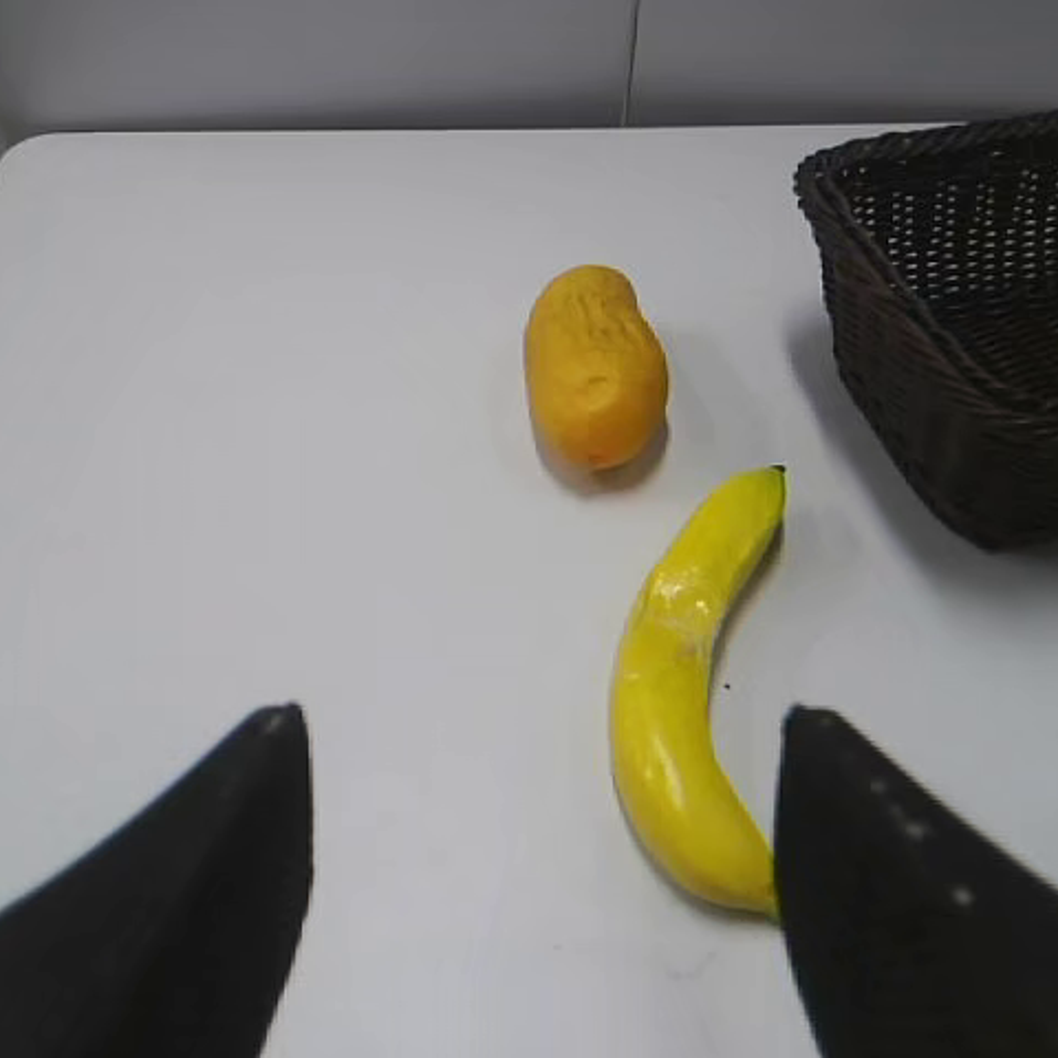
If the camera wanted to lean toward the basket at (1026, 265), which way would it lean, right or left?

Right

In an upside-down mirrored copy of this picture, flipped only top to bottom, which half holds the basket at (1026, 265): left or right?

Right

